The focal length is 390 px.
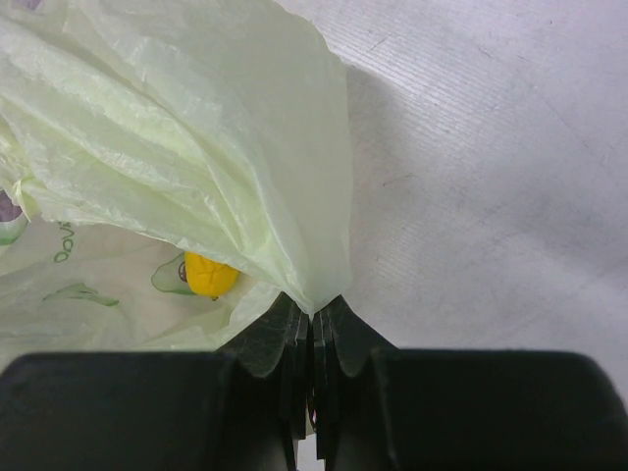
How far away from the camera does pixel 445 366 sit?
0.033 metres

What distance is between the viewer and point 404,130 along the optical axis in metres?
0.282

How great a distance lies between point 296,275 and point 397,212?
0.193 m

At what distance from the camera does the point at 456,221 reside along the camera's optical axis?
0.280 meters

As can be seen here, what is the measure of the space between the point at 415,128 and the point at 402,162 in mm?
26

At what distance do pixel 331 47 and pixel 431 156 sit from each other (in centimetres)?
11.1

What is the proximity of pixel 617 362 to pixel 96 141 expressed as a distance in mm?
329

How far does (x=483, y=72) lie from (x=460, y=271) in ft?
0.456

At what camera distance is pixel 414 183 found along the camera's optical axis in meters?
0.287

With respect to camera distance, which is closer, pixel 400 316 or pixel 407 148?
pixel 407 148

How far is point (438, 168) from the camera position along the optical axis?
0.278m

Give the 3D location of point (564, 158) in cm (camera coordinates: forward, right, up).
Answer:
(24.6, 16.3, 4.9)

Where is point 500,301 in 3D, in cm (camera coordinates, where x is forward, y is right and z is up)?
(27.9, 13.7, -4.9)

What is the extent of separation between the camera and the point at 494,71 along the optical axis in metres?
0.252

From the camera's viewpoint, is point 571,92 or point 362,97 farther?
point 362,97

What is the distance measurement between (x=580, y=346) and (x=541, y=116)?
0.522 ft

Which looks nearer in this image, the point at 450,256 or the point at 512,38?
the point at 512,38

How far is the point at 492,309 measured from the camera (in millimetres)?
282

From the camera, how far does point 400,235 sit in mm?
298

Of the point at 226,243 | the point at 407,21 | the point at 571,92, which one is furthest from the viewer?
the point at 407,21

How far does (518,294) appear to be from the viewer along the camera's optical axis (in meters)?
0.273

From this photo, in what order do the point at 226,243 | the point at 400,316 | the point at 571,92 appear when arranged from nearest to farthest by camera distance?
the point at 226,243 → the point at 571,92 → the point at 400,316

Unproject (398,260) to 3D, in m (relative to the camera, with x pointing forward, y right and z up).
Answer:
(0.302, 0.068, -0.021)
